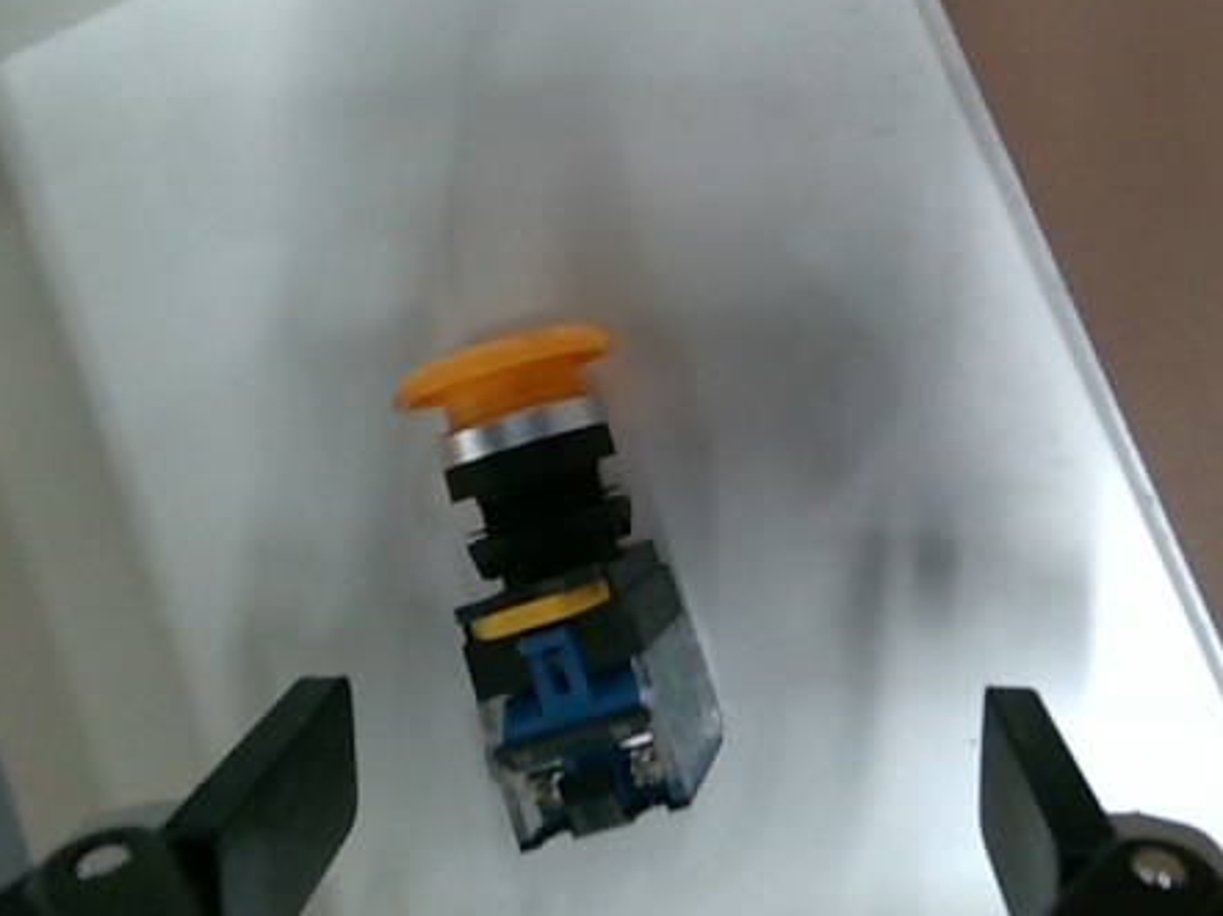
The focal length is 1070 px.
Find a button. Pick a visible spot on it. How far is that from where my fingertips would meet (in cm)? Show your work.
Where the fingertips would meet: pixel (678, 712), depth ≈ 16.4 cm
Button: pixel (554, 582), depth ≈ 17.1 cm
Ahead = object depth − fingertip depth = 17.1 − 16.4 = 0.7 cm
Right of the fingertips ≈ -2.0 cm
Down from the fingertips ≈ -1.8 cm
Distance = √(ahead² + right² + down²) = √(0.7² + (-2.0)² + (-1.8)²) = 2.8 cm
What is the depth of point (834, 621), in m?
0.20
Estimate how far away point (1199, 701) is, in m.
0.18
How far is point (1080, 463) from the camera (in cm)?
19.0
